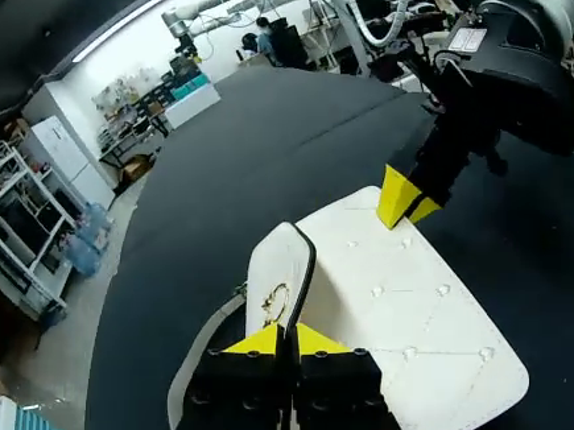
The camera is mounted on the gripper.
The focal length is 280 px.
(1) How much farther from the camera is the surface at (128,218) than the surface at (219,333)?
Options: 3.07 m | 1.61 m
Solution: 3.07 m
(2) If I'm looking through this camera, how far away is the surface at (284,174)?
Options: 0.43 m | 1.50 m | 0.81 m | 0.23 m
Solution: 0.43 m
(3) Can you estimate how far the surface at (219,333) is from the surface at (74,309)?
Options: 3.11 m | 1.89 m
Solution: 3.11 m
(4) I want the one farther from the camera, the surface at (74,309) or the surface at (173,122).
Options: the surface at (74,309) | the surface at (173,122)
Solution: the surface at (74,309)
